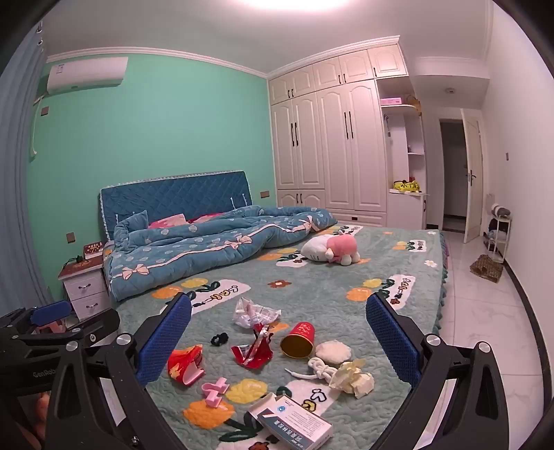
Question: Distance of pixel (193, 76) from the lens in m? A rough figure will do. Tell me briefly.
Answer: The depth is 1.9 meters.

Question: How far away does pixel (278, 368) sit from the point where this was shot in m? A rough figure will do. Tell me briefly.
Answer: Around 0.4 meters.

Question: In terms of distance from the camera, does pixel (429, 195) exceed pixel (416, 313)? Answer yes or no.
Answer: yes

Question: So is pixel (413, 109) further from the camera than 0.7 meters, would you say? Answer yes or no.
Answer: yes

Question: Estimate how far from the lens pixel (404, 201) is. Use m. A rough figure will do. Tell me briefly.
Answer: Maybe 2.0 meters.

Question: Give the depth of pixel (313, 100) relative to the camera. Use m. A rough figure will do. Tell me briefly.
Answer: Roughly 2.4 meters.

